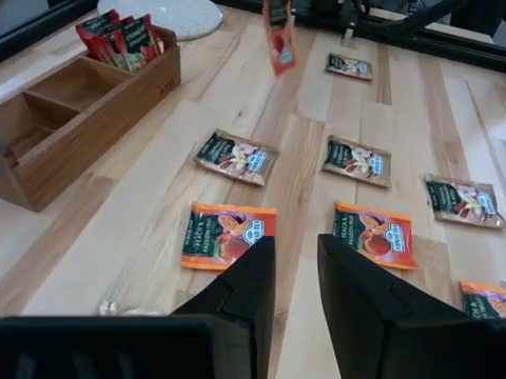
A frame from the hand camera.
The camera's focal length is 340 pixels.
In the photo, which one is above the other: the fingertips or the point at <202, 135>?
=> the point at <202, 135>
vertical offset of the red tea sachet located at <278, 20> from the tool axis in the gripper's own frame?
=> 10.5 cm up
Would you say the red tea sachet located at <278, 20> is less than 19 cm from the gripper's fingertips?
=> no
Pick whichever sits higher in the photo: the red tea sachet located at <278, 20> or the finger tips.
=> the red tea sachet located at <278, 20>
